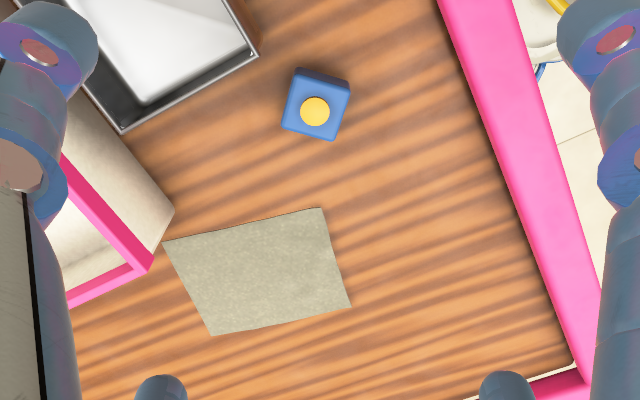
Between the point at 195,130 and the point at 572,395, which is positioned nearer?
the point at 195,130

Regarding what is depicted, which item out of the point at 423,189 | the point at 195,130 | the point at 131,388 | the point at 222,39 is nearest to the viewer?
the point at 222,39

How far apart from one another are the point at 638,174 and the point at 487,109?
30.8cm

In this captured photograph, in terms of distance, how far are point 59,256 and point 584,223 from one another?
1288 mm

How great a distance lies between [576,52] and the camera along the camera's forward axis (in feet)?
0.30

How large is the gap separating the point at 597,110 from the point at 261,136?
1.087ft

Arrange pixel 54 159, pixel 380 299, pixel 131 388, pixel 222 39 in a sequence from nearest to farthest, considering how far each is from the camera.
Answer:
pixel 54 159 < pixel 222 39 < pixel 380 299 < pixel 131 388

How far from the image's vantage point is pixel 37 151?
0.07m

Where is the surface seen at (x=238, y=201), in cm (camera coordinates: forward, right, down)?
(42.5, -7.4, 0.1)

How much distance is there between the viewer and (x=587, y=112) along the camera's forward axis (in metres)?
1.13

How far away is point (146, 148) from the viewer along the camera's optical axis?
1.312 ft

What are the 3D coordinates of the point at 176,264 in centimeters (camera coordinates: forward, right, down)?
(45.9, -14.1, 6.4)

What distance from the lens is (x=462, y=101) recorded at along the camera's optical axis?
0.38 meters

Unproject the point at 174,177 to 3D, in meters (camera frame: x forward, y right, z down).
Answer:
(0.414, -0.129, -0.020)

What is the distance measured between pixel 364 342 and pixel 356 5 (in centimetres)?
34.5

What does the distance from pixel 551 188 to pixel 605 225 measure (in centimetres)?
109.1

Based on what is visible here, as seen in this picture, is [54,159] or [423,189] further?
[423,189]

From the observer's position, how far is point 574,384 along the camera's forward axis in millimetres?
511

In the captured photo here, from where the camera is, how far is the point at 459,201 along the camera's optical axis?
424 millimetres

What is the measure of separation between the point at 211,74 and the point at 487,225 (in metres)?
0.28

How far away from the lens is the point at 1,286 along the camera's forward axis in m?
0.05

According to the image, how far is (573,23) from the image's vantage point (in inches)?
3.86
